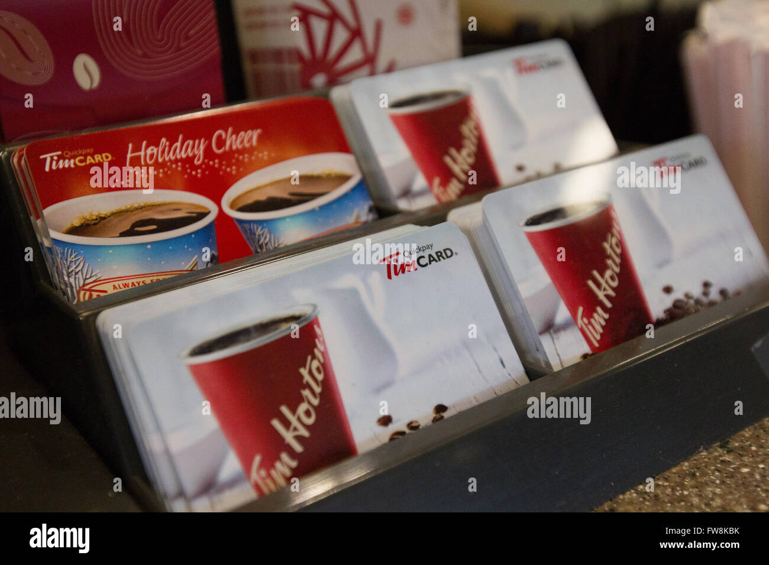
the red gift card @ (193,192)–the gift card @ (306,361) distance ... 6.4 cm
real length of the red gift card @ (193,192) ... 8.1 cm
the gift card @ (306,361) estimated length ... 8.4 cm
